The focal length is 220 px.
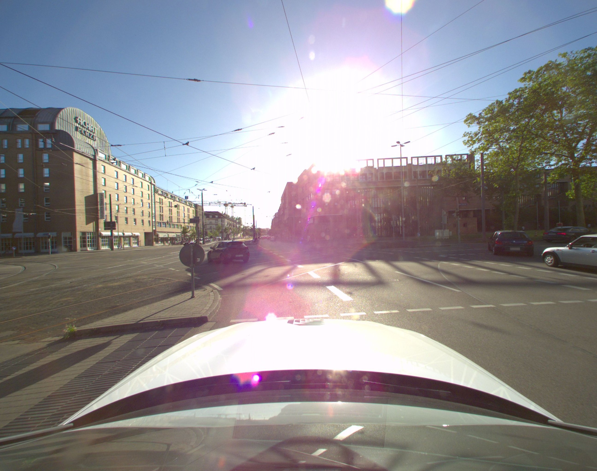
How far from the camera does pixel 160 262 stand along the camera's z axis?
643 inches

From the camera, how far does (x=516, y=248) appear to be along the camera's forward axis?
501 inches

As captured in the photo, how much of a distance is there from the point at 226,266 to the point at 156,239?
7758 centimetres

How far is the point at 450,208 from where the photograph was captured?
180 ft

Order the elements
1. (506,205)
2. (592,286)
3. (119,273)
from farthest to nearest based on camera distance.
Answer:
1. (506,205)
2. (119,273)
3. (592,286)

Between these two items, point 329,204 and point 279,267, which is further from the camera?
point 329,204

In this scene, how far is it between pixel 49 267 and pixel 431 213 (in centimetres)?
6271

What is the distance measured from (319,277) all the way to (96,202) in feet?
199

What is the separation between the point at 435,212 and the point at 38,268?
211 ft

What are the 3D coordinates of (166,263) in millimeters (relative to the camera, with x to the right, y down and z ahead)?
(-9631, 2045, 15758)

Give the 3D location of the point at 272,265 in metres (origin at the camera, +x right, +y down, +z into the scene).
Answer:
(-1.70, 1.73, 12.65)

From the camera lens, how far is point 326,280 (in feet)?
24.8

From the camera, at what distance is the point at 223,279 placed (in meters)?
8.69

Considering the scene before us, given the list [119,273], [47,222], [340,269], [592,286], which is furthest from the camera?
[47,222]

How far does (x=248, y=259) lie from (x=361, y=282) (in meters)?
8.93

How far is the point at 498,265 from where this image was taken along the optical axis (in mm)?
9576

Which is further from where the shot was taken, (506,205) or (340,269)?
(506,205)

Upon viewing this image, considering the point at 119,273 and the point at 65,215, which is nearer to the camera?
the point at 119,273

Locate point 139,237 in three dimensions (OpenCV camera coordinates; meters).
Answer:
(-46.78, 1.00, 63.97)

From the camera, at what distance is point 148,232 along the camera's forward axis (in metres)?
70.9

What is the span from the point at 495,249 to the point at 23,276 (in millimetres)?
26641

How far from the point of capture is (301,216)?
7365 centimetres

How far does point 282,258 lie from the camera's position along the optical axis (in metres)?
16.0
